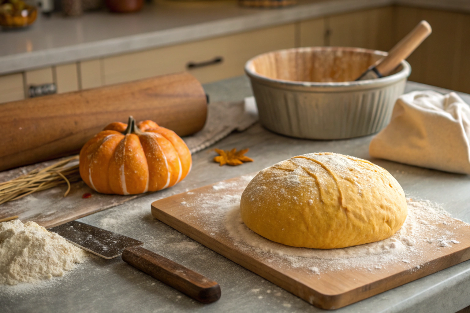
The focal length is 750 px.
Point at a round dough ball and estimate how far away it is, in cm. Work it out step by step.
Position in the image: (323, 201)
Endpoints: (241, 201), (405, 201)
Size in the image = 405 - 241 = 164 px
Physical size: about 19.5 cm
Distance from the camera = focal length * physical size / size in the image = 750 * 19.5 / 164 = 89.2 cm
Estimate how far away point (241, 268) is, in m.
0.885
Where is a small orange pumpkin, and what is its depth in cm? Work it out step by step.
Position in the image: (134, 158)
Endpoints: (79, 163), (190, 154)
Size in the image = sqrt((190 - 79)^2 + (163 - 154)^2) = 111 px
Physical size: about 15.4 cm
Distance from the camera = focal length * physical size / size in the image = 750 * 15.4 / 111 = 104.1 cm
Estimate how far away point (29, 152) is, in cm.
112.9
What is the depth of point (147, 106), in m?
1.209
